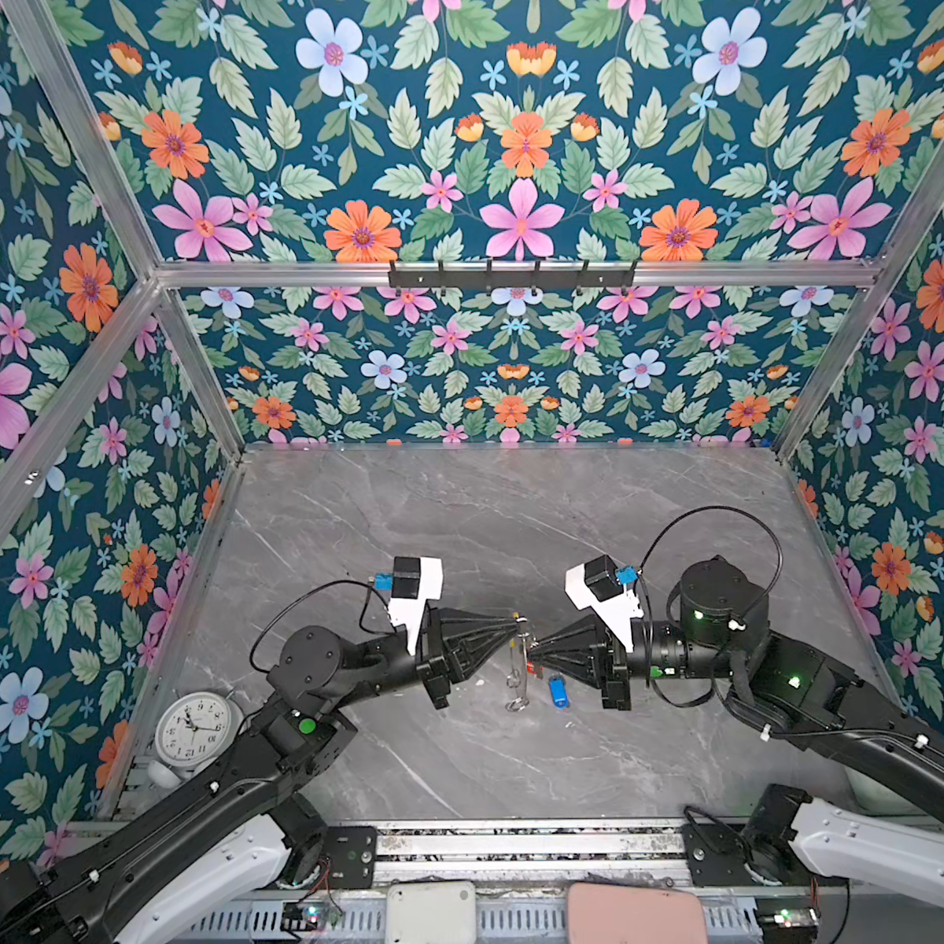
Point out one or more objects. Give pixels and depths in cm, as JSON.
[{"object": "white plastic box", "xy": [411, 908], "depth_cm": 70.5}, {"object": "pink plastic box", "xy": [591, 908], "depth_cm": 70.2}]
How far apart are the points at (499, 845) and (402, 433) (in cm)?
79.9
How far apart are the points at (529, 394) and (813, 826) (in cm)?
82.9
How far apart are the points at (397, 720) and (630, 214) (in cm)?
85.7
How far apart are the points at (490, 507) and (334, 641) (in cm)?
64.6
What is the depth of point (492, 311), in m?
1.026
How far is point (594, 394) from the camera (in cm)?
117.3
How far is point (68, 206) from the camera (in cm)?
78.7
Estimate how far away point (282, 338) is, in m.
1.055
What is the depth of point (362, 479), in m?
1.179
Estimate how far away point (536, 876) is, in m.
0.743
